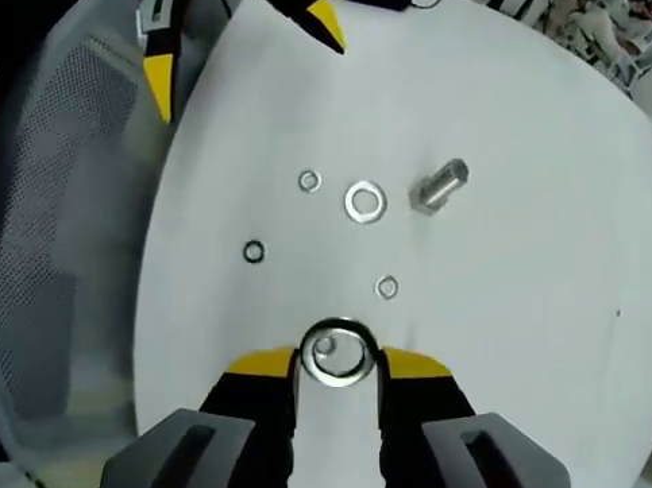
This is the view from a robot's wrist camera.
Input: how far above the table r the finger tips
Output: ~9.2 cm.
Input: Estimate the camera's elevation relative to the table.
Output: ~22.7 cm.
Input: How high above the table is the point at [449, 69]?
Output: ~0.0 cm.
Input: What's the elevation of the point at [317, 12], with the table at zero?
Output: ~9.0 cm.
